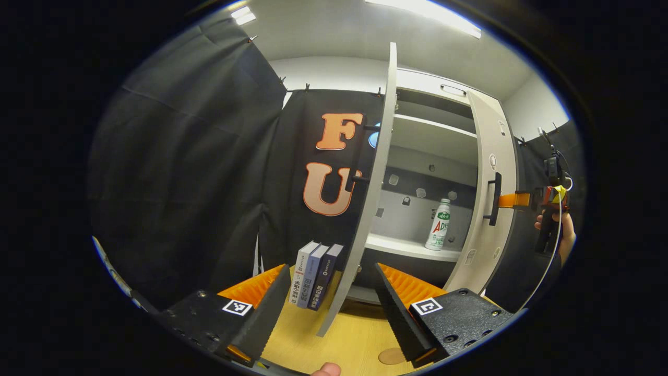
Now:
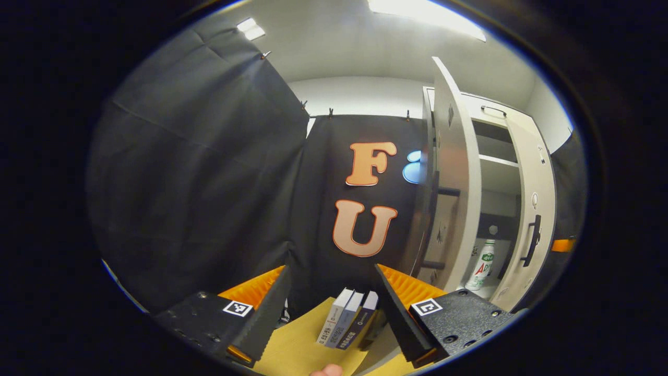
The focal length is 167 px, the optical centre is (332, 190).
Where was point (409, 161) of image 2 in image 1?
[375, 129]
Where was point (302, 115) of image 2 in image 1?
[280, 89]
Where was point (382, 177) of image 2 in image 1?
[349, 143]
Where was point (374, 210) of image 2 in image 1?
[341, 171]
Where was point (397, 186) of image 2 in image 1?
[363, 150]
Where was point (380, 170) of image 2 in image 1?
[348, 137]
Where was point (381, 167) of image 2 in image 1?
[349, 134]
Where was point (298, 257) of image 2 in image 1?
[271, 219]
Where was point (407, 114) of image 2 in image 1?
[378, 90]
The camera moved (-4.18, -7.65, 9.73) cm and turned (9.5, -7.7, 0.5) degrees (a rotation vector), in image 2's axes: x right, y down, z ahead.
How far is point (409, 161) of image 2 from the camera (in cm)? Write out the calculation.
In image 1: (375, 129)
Lens distortion: too large to triangulate
Estimated depth ≈ 82.9 cm
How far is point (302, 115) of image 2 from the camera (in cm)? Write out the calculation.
In image 1: (280, 89)
Lens distortion: too large to triangulate
Estimated depth ≈ 99.4 cm
